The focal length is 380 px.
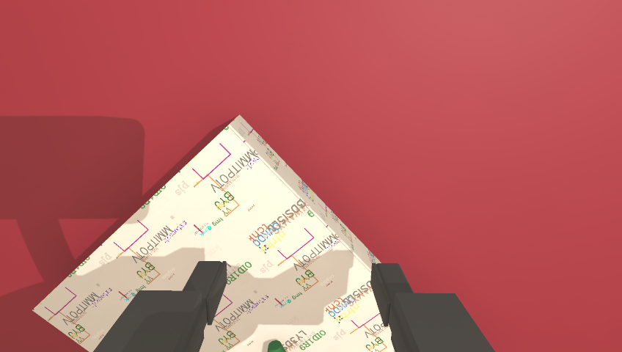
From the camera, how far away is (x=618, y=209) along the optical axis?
21.0 cm

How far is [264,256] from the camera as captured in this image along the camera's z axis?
0.19m

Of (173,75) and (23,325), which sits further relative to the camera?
(23,325)

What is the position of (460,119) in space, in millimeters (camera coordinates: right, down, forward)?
(77, -29, 193)

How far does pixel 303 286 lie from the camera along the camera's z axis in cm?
19.4

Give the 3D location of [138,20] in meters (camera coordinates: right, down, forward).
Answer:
(-0.081, -0.074, 0.177)

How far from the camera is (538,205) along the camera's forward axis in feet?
0.69

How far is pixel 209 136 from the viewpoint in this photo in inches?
7.69

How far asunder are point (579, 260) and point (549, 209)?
4.1 centimetres

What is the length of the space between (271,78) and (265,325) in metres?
0.13

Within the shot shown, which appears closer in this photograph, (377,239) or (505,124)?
(505,124)

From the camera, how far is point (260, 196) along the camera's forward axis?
0.583 feet

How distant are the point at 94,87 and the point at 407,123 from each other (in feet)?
0.52

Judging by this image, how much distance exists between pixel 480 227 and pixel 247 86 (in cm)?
15.1

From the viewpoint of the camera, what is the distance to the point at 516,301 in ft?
0.75

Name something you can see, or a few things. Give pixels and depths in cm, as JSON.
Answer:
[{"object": "book", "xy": [263, 246], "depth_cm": 18.6}]

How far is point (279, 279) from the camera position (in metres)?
0.19

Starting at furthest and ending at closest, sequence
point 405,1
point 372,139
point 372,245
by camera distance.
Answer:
point 372,245 > point 372,139 > point 405,1
